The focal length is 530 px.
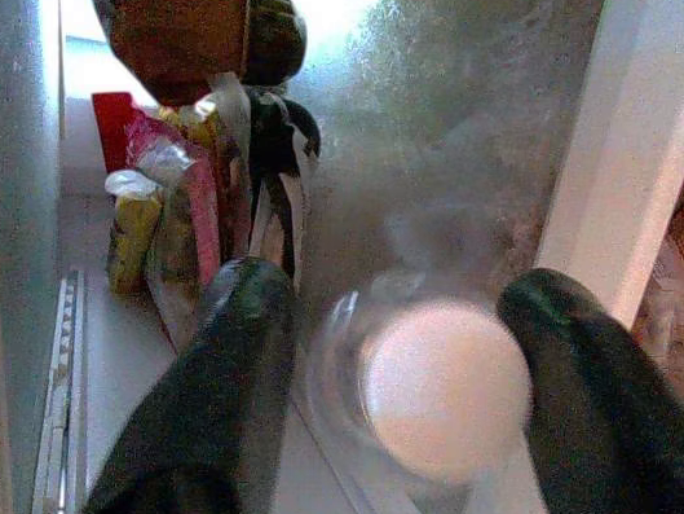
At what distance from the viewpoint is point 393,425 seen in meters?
0.082

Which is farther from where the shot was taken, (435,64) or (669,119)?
(435,64)

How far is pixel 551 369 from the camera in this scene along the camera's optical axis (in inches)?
3.05

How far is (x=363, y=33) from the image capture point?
29.8 centimetres

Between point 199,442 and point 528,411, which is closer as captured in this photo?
point 199,442

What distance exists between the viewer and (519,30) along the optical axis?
17.6 centimetres

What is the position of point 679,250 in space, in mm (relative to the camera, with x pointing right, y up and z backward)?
(174, 3, -264)

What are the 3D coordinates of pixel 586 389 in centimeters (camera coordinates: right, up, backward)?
(3.2, -1.7, -6.7)

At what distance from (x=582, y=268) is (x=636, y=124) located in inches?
1.50

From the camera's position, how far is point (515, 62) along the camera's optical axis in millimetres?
178

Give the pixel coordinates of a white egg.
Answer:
(448,389)

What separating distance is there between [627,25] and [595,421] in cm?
10.6

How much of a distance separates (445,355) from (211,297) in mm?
38

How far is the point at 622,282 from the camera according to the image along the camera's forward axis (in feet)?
0.417

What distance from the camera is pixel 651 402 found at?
6.1 centimetres

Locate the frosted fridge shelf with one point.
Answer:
(467, 154)

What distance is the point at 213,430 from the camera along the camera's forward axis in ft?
0.195

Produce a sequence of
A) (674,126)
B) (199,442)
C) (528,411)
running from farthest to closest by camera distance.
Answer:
(674,126)
(528,411)
(199,442)

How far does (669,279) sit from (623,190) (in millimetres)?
166
